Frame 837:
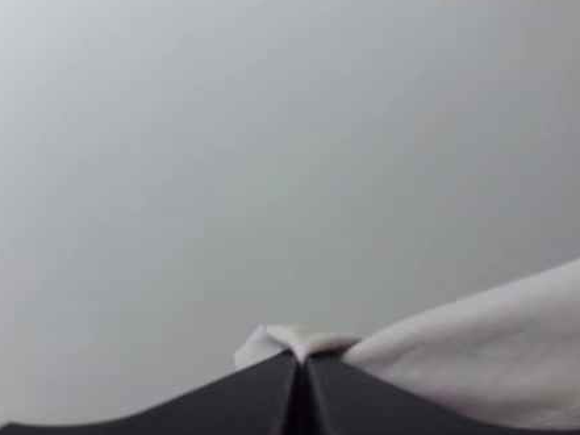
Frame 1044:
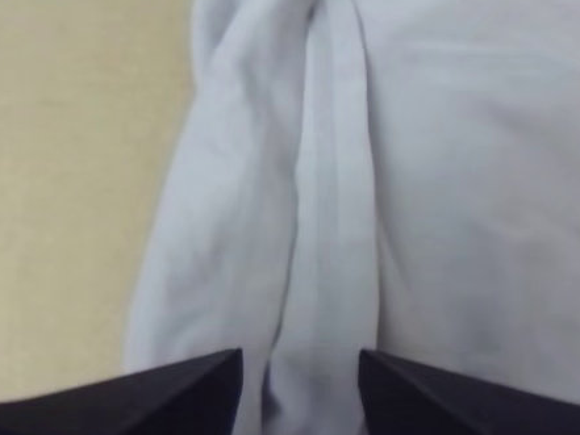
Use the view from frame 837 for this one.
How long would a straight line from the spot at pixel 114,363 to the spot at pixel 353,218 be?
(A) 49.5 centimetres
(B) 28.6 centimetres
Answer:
(B) 28.6 centimetres
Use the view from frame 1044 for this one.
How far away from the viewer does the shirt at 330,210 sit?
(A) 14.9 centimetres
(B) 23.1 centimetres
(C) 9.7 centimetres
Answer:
(A) 14.9 centimetres
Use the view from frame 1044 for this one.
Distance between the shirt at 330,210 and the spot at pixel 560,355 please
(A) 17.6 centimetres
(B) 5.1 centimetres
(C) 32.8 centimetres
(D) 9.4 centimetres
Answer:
(D) 9.4 centimetres
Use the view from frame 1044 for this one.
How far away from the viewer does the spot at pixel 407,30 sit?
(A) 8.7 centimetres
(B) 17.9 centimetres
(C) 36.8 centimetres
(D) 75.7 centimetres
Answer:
(B) 17.9 centimetres
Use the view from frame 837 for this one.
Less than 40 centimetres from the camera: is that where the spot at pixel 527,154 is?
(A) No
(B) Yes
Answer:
(A) No
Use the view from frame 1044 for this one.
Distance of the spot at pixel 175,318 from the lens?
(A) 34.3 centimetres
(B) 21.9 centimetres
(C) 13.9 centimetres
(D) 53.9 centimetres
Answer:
(C) 13.9 centimetres
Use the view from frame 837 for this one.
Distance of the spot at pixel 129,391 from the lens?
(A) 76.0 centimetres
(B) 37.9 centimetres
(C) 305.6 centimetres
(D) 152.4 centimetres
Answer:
(B) 37.9 centimetres
